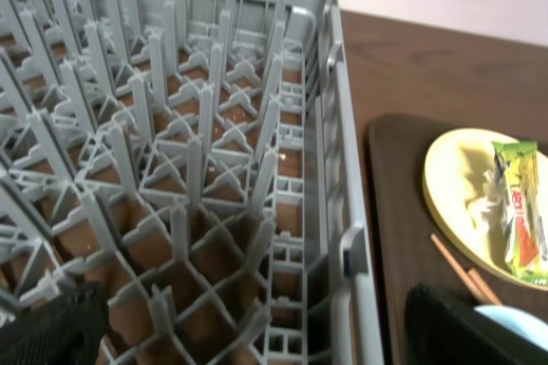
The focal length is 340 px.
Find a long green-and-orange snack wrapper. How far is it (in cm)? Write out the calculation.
Position in the image: (516, 178)
Edge pixels: (512, 144), (532, 282)
Apparent size = sqrt((532 - 512)**2 + (282 - 144)**2) = 139 px
Actual size ~ 12.9 cm
Distance from the camera = focal length * actual size / apparent size = 340 * 12.9 / 139 = 31.6 cm
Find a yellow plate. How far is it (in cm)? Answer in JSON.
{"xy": [459, 157], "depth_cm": 37.7}
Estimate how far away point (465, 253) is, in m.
0.312
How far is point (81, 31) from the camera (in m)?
0.389
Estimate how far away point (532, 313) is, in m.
0.296
